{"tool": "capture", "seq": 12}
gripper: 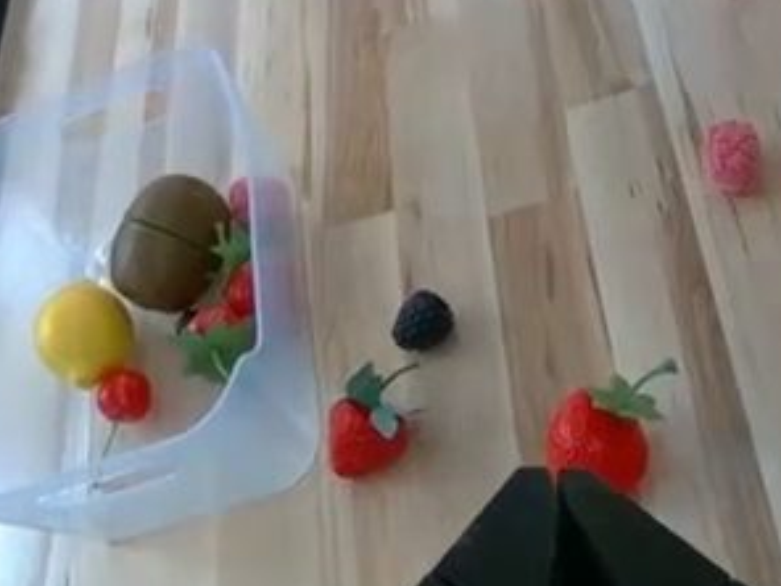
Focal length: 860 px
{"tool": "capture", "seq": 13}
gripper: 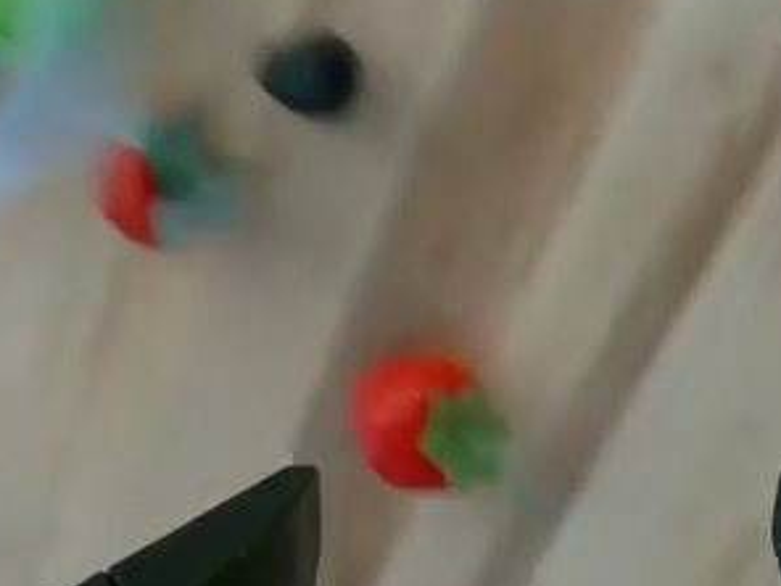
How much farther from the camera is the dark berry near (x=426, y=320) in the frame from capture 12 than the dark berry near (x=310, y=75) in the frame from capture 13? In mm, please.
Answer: 132 mm
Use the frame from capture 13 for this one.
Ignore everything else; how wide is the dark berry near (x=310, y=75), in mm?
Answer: 23 mm
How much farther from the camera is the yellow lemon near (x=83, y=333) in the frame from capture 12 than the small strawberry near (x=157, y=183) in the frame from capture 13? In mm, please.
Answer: 156 mm
